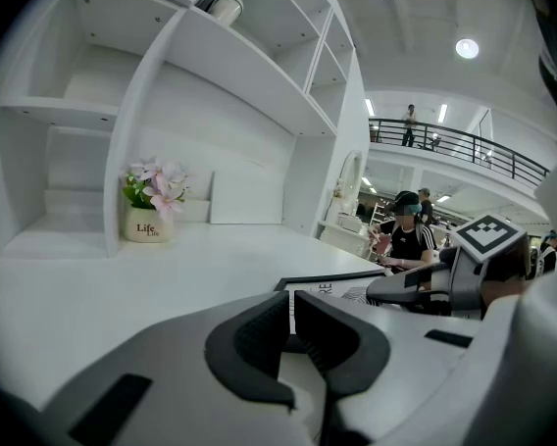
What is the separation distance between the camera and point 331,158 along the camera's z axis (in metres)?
0.621

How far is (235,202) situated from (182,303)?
1.528 feet

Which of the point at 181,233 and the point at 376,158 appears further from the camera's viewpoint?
the point at 376,158

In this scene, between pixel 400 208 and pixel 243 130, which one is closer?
pixel 243 130

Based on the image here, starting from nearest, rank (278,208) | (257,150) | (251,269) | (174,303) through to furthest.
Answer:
(174,303)
(251,269)
(257,150)
(278,208)

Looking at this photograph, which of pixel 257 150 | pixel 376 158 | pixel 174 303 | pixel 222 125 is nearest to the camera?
pixel 174 303

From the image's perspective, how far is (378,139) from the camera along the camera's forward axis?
10.367 feet

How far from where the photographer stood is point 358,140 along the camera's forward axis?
1453mm

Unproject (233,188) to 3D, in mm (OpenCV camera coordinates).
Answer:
(-181, -138, 581)

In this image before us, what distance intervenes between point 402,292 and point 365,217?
5198 mm

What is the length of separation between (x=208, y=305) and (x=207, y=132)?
0.526 m

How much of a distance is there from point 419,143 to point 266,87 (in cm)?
430.3

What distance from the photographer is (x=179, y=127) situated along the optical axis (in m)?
0.380

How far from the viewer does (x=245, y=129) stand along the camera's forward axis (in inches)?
21.39

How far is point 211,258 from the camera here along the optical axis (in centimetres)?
31.2

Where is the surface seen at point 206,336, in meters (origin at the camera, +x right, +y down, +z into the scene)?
(-0.033, 0.050, 0.054)

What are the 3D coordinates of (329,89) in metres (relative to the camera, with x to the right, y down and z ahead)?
(0.254, -0.695, 0.580)

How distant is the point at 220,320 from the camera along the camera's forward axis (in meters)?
0.068

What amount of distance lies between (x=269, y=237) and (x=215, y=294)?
0.355 meters

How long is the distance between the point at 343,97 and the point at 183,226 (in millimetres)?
874

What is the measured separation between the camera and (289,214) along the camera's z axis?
780 mm

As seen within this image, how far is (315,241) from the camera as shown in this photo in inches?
25.37
